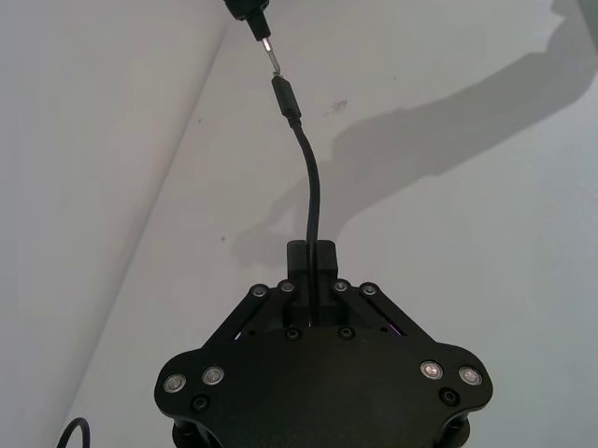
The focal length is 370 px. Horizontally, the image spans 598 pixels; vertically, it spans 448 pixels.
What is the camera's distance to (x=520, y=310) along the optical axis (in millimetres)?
219

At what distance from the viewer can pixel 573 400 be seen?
0.182m

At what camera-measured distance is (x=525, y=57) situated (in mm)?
333

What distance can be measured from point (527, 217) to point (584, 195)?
37 millimetres

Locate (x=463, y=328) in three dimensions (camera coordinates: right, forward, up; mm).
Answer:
(103, 227, -64)

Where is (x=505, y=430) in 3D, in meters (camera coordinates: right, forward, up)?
(0.106, 0.187, -0.105)

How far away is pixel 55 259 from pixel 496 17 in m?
0.536

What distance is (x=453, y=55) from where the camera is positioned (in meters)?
0.378

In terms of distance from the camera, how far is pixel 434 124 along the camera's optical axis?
13.66 inches

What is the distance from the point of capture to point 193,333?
0.335 m

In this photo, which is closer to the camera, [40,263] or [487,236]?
[487,236]

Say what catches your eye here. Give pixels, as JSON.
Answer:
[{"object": "data cable", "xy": [312, 187]}]

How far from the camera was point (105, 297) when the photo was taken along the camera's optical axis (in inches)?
17.83

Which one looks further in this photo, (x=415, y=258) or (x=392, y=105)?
(x=392, y=105)

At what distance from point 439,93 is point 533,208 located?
159 millimetres

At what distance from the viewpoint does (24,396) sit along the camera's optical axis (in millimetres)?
375

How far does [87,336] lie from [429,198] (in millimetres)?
409

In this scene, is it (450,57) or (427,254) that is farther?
(450,57)
